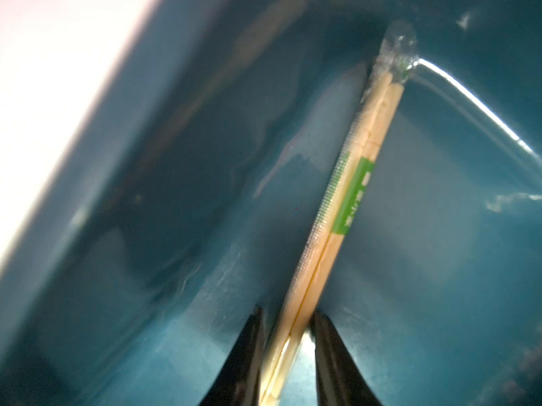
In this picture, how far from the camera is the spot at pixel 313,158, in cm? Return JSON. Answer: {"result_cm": 8.5}
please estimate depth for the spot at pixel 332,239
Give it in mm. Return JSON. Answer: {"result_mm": 84}
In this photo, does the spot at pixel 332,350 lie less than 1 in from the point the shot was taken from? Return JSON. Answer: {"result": false}
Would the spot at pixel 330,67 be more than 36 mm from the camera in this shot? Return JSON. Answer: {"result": true}
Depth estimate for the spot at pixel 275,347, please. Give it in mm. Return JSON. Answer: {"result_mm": 90}
